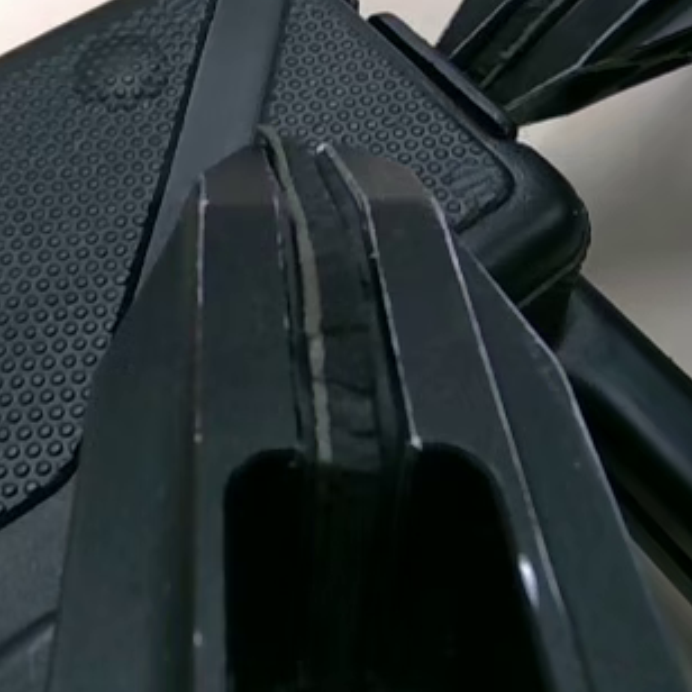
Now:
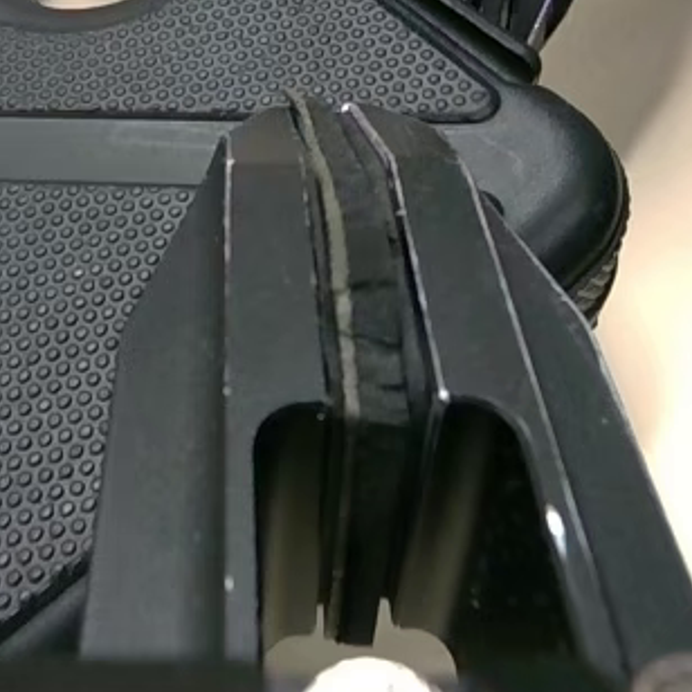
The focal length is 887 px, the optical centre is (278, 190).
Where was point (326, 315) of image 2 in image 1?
on the gripper
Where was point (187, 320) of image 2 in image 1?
on the gripper
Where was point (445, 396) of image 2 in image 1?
on the gripper
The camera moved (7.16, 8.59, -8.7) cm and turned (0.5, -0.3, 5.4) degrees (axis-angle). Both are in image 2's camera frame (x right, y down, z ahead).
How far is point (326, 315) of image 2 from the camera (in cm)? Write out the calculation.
Same point in image 1: it moves with the camera, so can't triangulate
Depth: about 6.1 cm
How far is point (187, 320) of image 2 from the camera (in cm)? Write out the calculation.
Same point in image 1: it moves with the camera, so can't triangulate
Depth: about 6.2 cm
